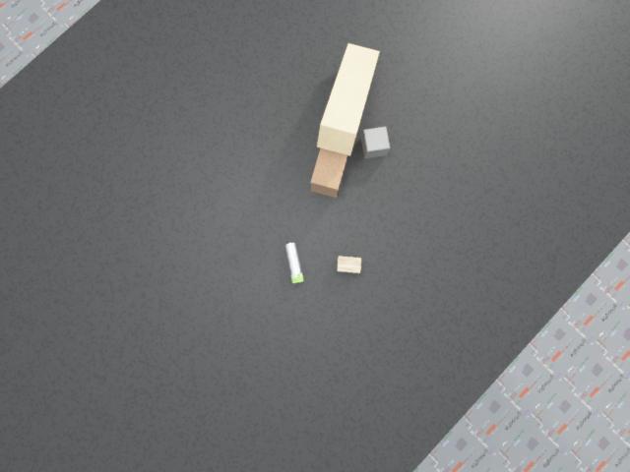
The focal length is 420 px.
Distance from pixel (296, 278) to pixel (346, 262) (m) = 0.084 m
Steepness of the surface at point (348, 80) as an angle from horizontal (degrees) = 22°
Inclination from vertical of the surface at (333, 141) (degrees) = 22°
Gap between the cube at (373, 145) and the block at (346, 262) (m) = 0.173 m
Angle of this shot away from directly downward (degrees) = 7°
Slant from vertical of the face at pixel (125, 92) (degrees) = 90°
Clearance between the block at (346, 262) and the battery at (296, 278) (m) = 0.057 m
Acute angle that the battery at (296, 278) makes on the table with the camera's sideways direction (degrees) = 78°
